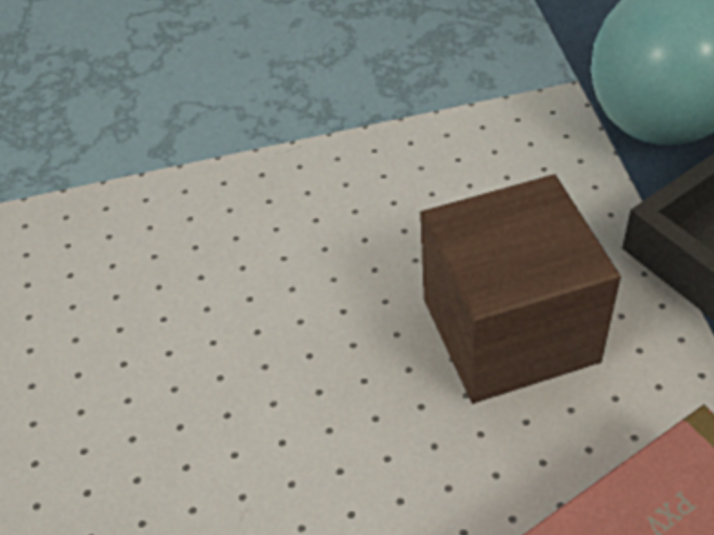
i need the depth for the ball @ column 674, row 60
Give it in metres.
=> ~0.303 m
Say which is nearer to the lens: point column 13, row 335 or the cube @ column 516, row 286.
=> The cube @ column 516, row 286
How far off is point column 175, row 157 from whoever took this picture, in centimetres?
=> ~153.6 cm
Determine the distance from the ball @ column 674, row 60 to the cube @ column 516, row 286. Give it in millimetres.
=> ~107 mm
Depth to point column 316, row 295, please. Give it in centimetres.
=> ~31.3 cm
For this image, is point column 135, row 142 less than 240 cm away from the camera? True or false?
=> True
